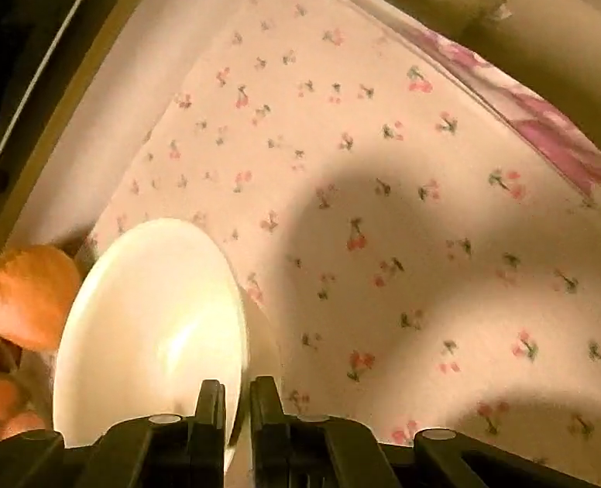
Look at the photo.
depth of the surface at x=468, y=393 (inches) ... 9.1
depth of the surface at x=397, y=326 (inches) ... 10.4
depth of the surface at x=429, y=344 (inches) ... 9.8
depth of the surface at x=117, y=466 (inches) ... 3.0
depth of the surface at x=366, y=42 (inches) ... 12.5
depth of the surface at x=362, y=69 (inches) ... 12.3
